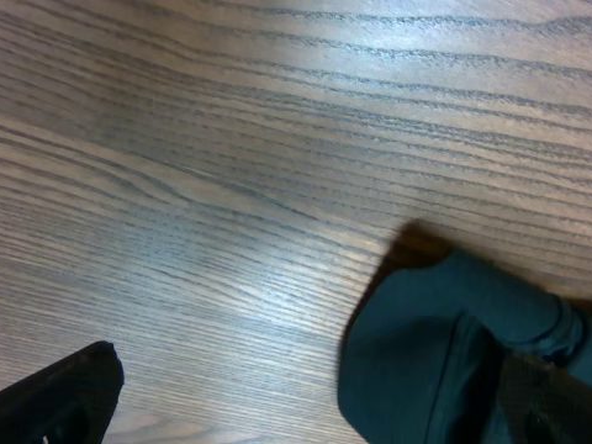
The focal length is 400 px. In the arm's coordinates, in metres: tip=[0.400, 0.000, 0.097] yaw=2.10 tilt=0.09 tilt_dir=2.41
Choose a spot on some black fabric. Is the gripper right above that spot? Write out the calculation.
Black fabric: pixel (449, 313)
Spot straight below the gripper: (292, 202)
Gap right in the picture ~ 0.085 m
Gap up in the picture ~ -0.065 m
Picture right, in the arm's axes = (cos(yaw), sin(yaw)) = (cos(2.10), sin(2.10)) = (-0.505, 0.863)
Picture up, in the arm's axes = (-sin(yaw), cos(yaw)) = (-0.863, -0.505)
Move = gap right * picture right + gap up * picture up = 0.085 * (-0.505, 0.863) + (-0.065) * (-0.863, -0.505) = (0.013, 0.106) m
New position = tip + move = (0.400, 0.000) + (0.013, 0.106) = (0.413, 0.106) m
Length of the move = sqrt(0.013**2 + 0.106**2) = 0.107 m
Lined up (within 0.02 m)? 0.107 >= 0.02, so no
